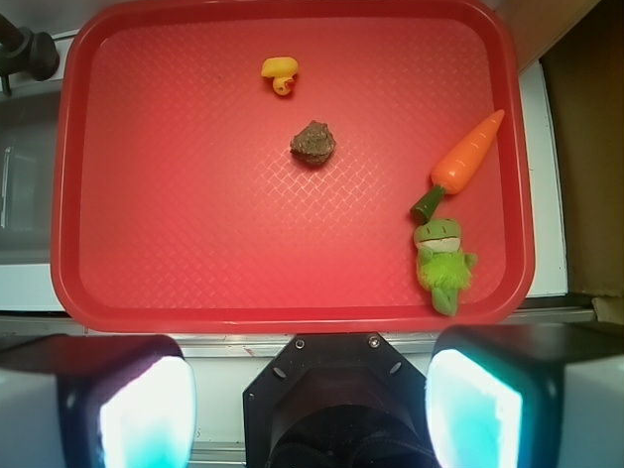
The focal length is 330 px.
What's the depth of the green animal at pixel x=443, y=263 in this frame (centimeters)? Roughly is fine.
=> 25 centimeters
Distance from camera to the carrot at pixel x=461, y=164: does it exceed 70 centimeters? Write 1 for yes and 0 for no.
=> 0
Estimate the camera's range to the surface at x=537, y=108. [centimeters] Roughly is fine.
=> 31 centimeters
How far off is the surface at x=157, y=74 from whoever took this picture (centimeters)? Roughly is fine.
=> 30 centimeters
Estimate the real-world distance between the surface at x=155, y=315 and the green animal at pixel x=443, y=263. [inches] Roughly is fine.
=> 10 inches
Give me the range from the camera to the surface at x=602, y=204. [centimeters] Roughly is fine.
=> 26 centimeters
